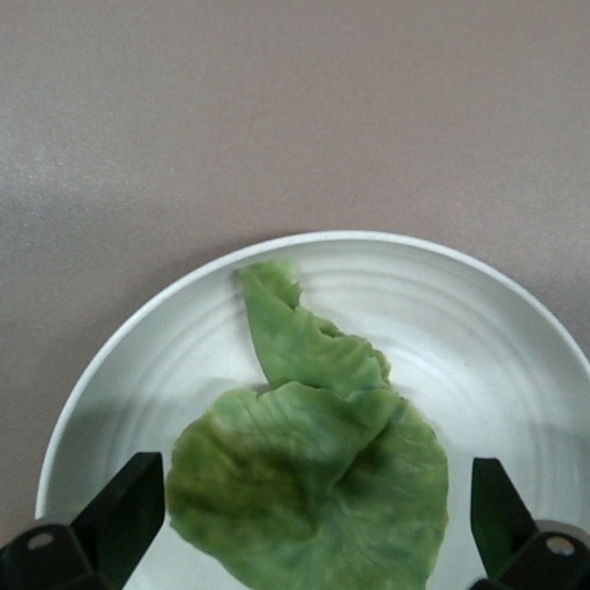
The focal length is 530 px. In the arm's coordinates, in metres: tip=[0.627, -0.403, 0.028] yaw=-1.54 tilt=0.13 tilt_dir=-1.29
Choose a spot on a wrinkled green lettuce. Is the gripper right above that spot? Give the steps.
Wrinkled green lettuce: pixel (309, 484)
Spot straight below the gripper: (317, 473)
Offset right in the image ~ -0.002 m
Offset up in the image ~ -0.003 m
Image right, in the arm's axes = (cos(yaw), sin(yaw)) = (cos(-1.54), sin(-1.54)) = (0.031, -1.000)
Image up, in the arm's axes = (-sin(yaw), cos(yaw)) = (1.000, 0.031)
Move = offset right * image right + offset up * image up = -0.002 * (0.031, -1.000) + (-0.003) * (1.000, 0.031) = (-0.003, 0.002) m
Target = tip + move = (0.627, -0.403) + (-0.003, 0.002) = (0.624, -0.401) m
Length of the move = sqrt((-0.003)**2 + 0.002**2) = 0.004 m
Lined up (within 0.02 m)? 0.004 < 0.02, so yes
